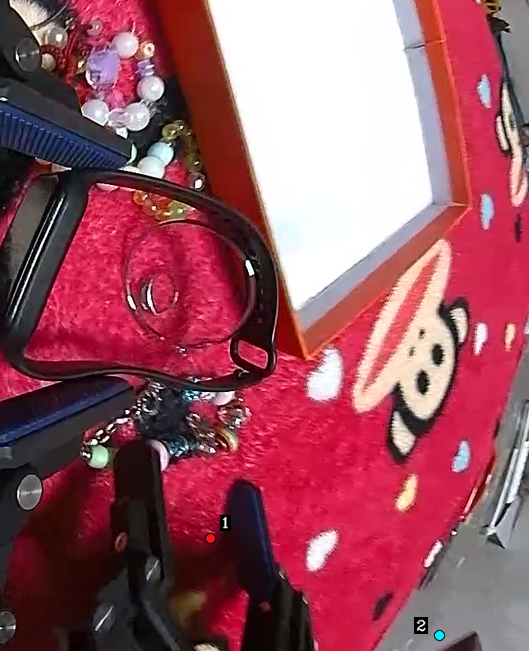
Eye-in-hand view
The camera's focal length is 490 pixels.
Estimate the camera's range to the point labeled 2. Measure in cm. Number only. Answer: 154.2
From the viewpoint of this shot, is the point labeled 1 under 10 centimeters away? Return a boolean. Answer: False
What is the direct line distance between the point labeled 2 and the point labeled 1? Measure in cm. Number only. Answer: 188.5
